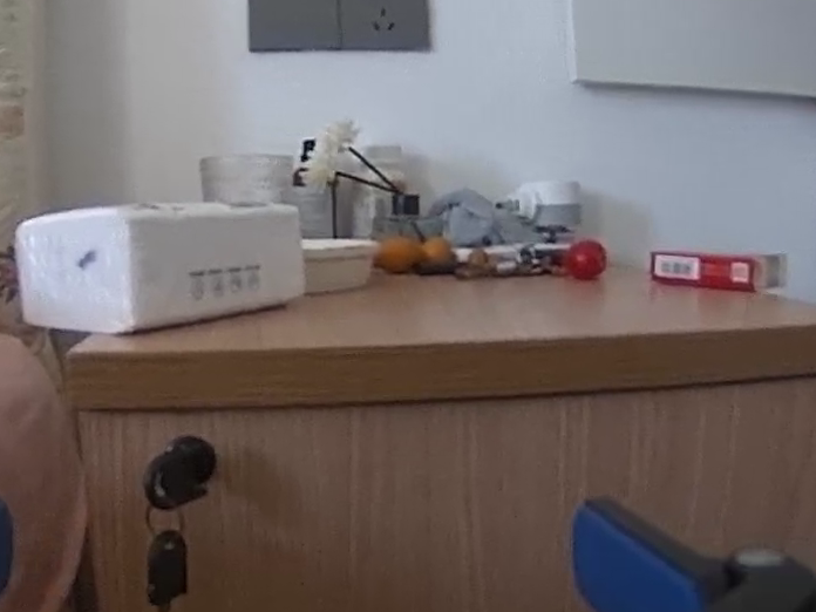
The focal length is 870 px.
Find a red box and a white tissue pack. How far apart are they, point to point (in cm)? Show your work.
Red box: at (718, 270), depth ~ 52.6 cm
White tissue pack: at (158, 264), depth ~ 40.9 cm
Gap across the image ~ 34.2 cm
Depth gap = 52.6 - 40.9 = 11.7 cm
Total distance = sqrt(gap across the image**2 + depth gap**2) = sqrt(34.2**2 + 11.7**2) = 36.1 cm
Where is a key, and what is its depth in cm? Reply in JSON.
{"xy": [168, 565], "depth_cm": 35.8}
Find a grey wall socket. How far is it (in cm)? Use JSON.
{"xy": [340, 7], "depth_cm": 79.8}
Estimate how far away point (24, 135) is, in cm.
68.9
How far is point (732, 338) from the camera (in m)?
0.371
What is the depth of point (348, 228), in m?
0.776
